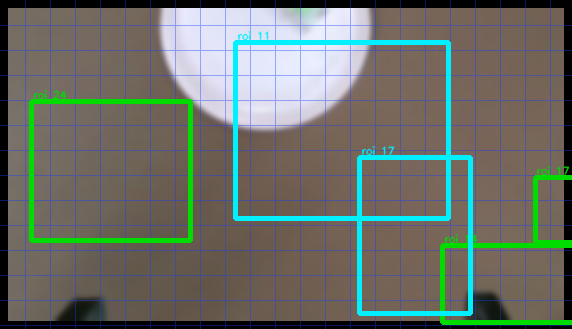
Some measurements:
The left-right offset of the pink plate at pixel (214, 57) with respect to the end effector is 9.4 cm left.
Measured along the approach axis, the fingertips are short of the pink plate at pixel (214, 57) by 39.3 cm.
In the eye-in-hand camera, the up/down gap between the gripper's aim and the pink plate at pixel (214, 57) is 4.6 cm up.
